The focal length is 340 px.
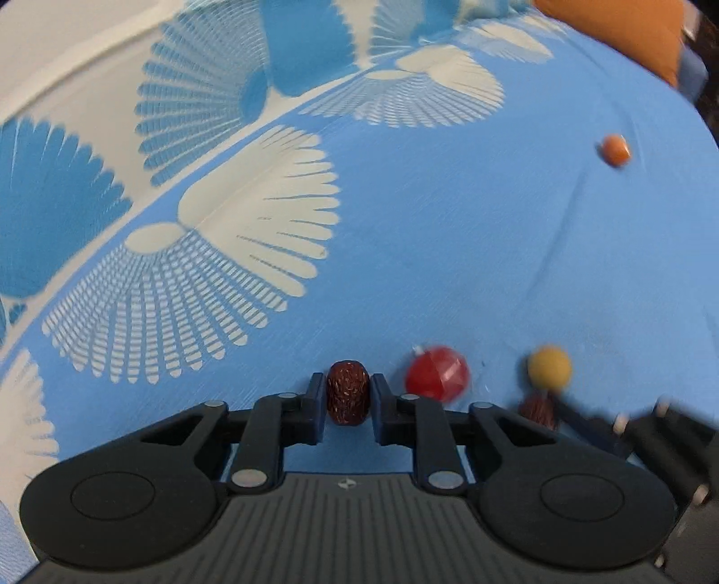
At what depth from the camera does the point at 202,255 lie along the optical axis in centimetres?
21.6

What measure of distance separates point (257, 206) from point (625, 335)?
0.28 m

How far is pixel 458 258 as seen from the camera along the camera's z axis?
0.21m

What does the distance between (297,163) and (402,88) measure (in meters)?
0.17

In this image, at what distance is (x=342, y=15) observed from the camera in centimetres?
27.7

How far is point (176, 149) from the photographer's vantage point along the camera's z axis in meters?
0.24

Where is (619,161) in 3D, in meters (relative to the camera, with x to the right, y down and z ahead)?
(0.298, -0.152, 0.254)

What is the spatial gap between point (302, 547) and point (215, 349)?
0.522ft

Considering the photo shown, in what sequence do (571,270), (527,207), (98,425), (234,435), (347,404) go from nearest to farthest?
(234,435) < (347,404) < (98,425) < (571,270) < (527,207)

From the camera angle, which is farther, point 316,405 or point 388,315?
point 388,315

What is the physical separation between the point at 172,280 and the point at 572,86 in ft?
1.85

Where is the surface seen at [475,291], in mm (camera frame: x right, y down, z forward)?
(76, -5, 194)

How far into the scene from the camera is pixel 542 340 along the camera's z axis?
0.18m

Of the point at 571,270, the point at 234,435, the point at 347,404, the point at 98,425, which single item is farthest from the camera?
the point at 571,270

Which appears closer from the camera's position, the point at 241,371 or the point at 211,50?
the point at 241,371

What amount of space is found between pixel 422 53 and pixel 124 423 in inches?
20.54

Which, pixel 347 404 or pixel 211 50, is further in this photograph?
pixel 211 50

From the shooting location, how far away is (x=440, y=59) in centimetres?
35.4

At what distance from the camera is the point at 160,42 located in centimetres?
17.1

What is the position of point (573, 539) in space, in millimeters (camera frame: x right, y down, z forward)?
(38, 41, 35)

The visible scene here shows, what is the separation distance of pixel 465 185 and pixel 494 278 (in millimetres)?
84

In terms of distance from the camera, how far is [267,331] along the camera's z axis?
18.9 cm

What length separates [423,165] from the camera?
0.813ft
